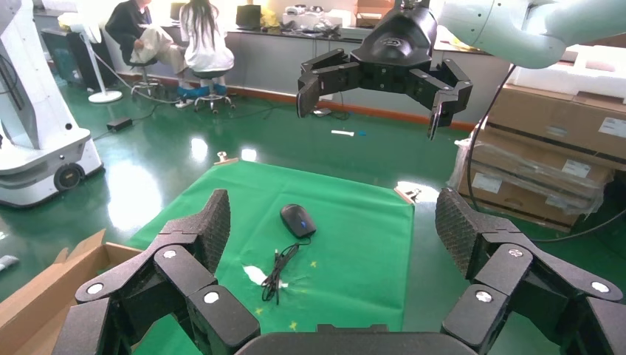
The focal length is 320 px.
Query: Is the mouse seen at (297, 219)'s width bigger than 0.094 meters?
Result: No.
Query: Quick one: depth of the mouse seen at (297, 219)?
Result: 0.748 meters.
